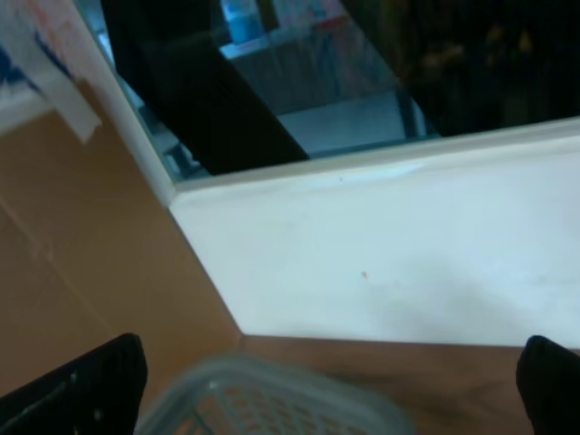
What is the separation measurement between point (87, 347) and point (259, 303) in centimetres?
33.5

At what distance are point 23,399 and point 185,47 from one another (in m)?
0.618

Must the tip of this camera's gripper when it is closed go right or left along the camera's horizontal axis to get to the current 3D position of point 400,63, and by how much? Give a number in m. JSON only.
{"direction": "right", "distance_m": 0.136}

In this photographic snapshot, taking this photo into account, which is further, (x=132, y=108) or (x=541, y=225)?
(x=132, y=108)

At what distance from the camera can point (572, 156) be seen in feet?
1.468

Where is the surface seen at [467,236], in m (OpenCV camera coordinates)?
(0.265, 0.028, 0.563)

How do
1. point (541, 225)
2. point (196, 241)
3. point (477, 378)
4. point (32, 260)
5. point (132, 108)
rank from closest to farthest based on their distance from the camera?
point (541, 225) → point (32, 260) → point (477, 378) → point (132, 108) → point (196, 241)

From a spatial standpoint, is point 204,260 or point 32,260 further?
point 204,260

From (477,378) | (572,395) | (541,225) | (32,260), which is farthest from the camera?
(477,378)

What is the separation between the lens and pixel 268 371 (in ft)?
1.442

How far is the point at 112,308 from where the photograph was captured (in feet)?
2.140

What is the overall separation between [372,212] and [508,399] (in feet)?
1.175

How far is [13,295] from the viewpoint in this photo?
0.534 metres

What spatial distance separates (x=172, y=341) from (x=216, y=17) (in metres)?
0.556

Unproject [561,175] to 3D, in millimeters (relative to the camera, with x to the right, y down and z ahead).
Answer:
(344, -53, 463)

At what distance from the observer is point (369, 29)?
1.607ft

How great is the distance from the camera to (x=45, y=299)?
1.856 feet

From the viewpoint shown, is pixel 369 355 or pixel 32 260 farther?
pixel 369 355

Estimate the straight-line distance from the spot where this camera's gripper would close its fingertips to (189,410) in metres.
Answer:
0.442

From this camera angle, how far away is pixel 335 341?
81.0 cm

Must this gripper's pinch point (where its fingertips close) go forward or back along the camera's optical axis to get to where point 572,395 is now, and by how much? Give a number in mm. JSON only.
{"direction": "back", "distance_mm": 25}

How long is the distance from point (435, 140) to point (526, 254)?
0.213 metres

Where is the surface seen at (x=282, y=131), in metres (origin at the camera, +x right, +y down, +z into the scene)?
(-0.011, -0.137, 0.627)

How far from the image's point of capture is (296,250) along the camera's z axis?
28.27 inches

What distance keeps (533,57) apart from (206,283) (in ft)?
2.260

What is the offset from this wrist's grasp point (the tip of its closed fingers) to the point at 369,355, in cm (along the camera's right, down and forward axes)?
(14.5, 23.3, 65.0)

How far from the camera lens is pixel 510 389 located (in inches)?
22.96
